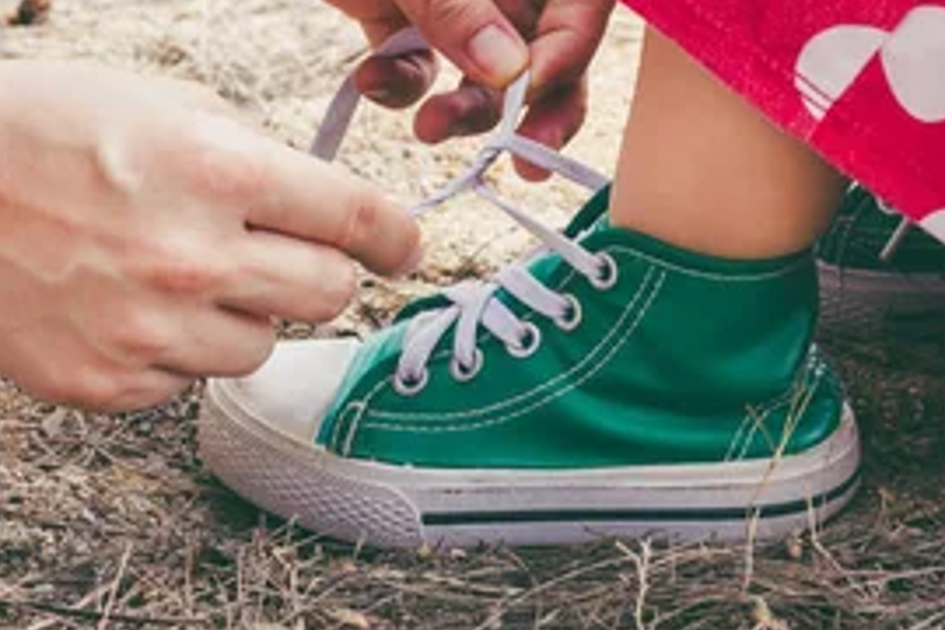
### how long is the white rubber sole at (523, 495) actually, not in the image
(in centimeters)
Around 18.3 cm.

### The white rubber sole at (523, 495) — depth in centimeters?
Around 103.5 cm.

